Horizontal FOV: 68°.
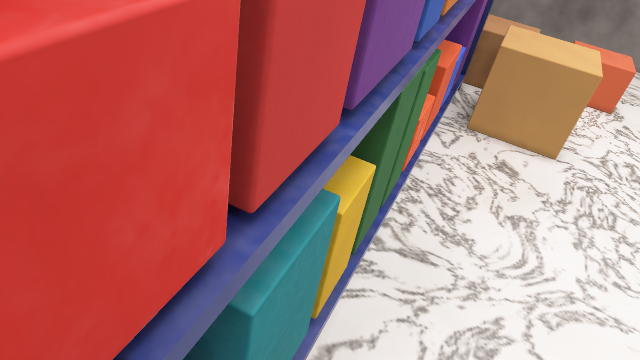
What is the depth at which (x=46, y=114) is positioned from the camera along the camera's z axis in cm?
21.2

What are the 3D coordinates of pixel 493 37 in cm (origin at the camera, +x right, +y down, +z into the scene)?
(98.3, -80.7, 267.1)

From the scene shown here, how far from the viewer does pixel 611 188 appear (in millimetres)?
2183

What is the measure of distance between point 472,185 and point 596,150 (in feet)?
3.044

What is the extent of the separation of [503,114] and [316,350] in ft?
5.168

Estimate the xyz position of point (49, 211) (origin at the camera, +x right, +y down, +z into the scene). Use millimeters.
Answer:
(-135, 16, 236)

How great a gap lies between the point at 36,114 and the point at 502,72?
7.444ft

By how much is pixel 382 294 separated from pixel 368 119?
842 mm

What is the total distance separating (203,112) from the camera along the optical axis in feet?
1.089

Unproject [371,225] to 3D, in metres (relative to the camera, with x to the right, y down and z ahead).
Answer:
(0.170, 0.150, 1.557)

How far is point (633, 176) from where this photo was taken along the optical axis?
2.307 meters

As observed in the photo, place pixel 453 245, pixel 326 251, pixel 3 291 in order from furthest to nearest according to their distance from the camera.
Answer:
pixel 453 245 > pixel 326 251 > pixel 3 291

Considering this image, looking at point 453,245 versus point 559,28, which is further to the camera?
point 559,28

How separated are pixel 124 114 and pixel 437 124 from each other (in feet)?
6.836

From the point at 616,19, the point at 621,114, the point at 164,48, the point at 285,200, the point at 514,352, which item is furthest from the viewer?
the point at 616,19

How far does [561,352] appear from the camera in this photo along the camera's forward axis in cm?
139.4

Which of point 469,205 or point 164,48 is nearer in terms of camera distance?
point 164,48

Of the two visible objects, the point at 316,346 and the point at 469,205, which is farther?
the point at 469,205

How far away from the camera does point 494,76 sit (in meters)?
2.224

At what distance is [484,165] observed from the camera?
2158mm

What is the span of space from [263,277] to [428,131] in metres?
1.571

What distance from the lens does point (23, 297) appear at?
0.795 ft

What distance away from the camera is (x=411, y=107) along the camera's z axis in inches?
51.76
